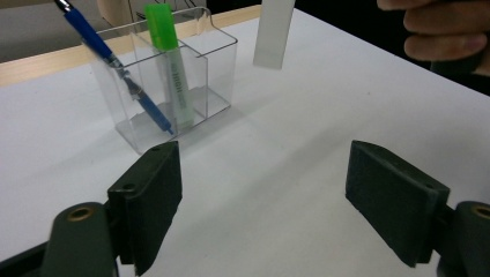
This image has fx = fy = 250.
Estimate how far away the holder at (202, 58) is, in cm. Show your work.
Actual span ≈ 13.2 cm
Opposite edges: (105, 98), (235, 47)
Apparent span = √((235 - 105)² + (98 - 47)²) = 140 px
Depth = focal length × actual span / apparent span = 250 × 13.2 / 140 = 23.6 cm
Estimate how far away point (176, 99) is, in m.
0.24
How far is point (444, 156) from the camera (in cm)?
29.4
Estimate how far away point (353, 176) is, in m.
0.10
